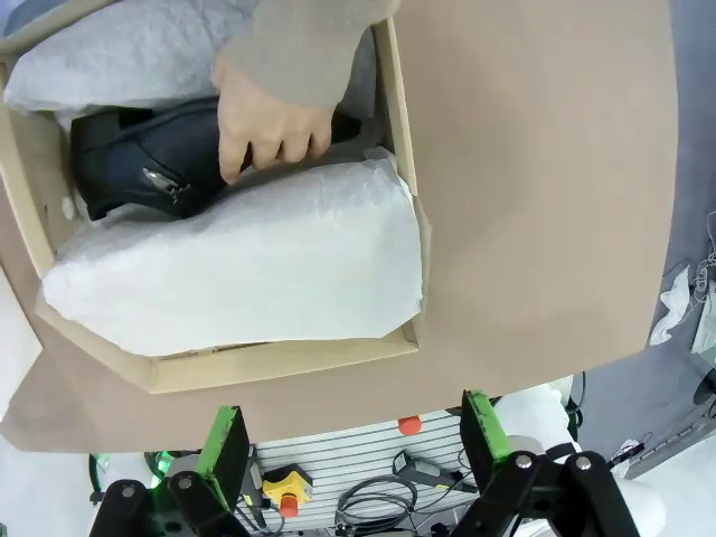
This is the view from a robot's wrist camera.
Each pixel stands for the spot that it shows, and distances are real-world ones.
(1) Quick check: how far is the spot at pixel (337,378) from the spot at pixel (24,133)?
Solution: 456 mm
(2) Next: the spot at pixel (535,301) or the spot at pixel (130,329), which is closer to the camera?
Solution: the spot at pixel (130,329)
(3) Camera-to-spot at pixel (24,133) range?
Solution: 263 mm
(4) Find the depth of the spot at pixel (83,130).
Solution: 294 mm
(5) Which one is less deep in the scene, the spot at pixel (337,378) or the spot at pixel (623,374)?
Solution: the spot at pixel (337,378)
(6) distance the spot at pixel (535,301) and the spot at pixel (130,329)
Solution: 475 mm
